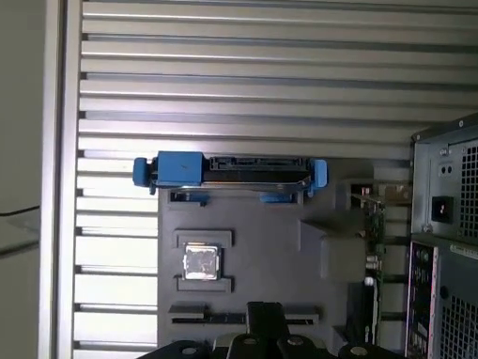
Prompt: Before I do anything, I need to know how wide the square silver processor seen at x=201, y=257 is. Answer in meters. Number only.
Response: 0.035

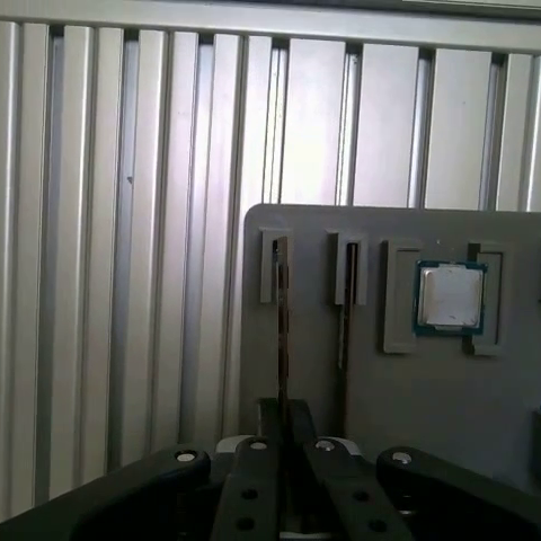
Prompt: Before I do anything, I need to know how wide the square processor seen at x=450, y=287 is. Answer in meters. Number only.
Response: 0.035

